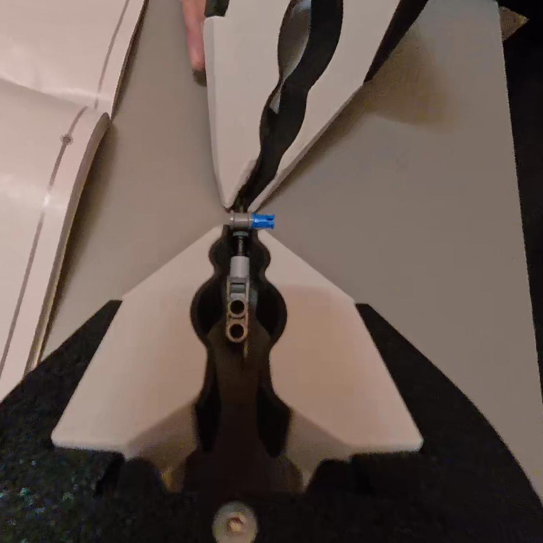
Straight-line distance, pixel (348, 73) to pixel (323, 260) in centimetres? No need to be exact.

~7 cm.

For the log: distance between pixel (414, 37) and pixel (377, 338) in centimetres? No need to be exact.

~21 cm.

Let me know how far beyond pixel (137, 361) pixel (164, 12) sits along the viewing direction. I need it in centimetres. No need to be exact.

~9 cm.

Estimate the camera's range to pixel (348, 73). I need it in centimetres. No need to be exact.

~14 cm.

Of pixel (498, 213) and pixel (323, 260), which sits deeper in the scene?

Pixel (498, 213).

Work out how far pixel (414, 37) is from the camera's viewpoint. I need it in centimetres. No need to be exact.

~22 cm.

